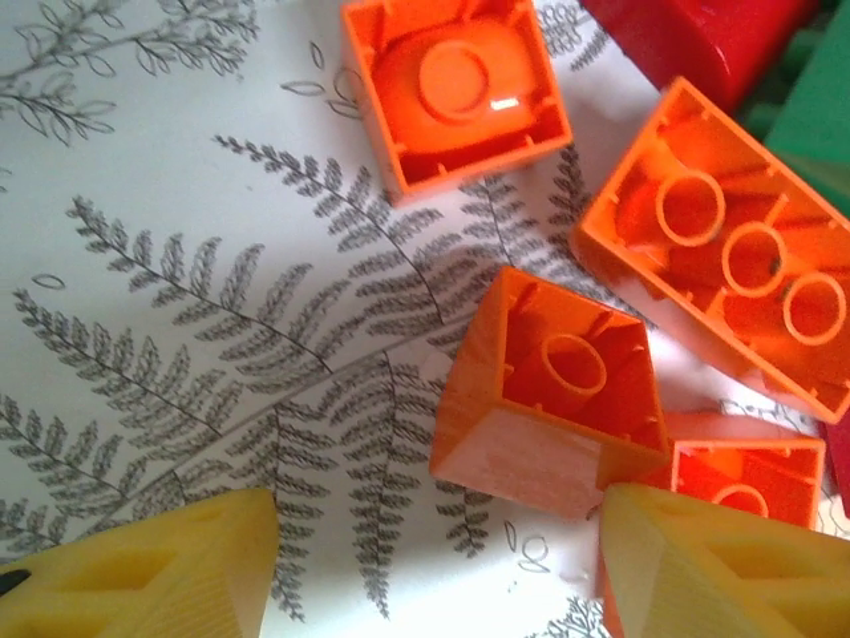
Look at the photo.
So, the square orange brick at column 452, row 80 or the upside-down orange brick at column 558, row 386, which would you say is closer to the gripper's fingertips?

upside-down orange brick

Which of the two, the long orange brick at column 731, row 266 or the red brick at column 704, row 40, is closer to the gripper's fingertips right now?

long orange brick

